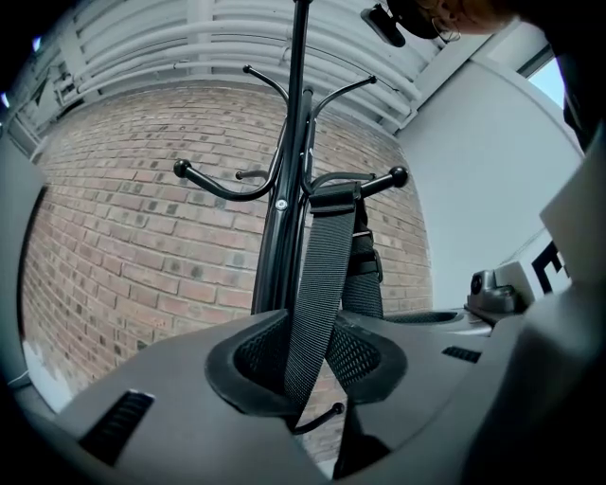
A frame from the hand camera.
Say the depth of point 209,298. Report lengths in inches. About 13.9 in
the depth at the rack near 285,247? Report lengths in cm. About 12.9 cm
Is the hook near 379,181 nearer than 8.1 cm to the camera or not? Nope
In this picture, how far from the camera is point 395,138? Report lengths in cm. About 105.4 cm
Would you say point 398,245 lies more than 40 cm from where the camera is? Yep
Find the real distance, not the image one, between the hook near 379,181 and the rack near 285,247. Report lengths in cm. About 11.3 cm
